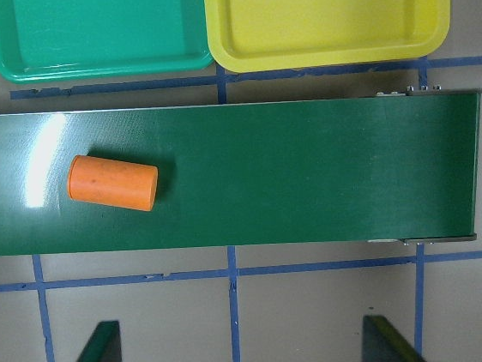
<question>Is the target, the orange cylinder located at (101, 181), left or right of where the fingers are? Answer in a sentence.</question>
<answer>To line up with the orange cylinder located at (101, 181), the gripper must shift left.</answer>
<question>Compute the distance along the gripper's forward axis from the finger tips to the orange cylinder located at (101, 181). Answer in a sentence.</question>
<answer>Projected onto the approach axis, the distance from the fingertips to the orange cylinder located at (101, 181) comes to 234 mm.</answer>
<question>From the hand camera, give the orange cylinder located at (101, 181)'s vertical offset from the gripper centerline. Answer in a sentence.</question>
<answer>Aligning the fingers with the orange cylinder located at (101, 181), as seen in the wrist camera, takes a vertical move of 34 mm up.</answer>
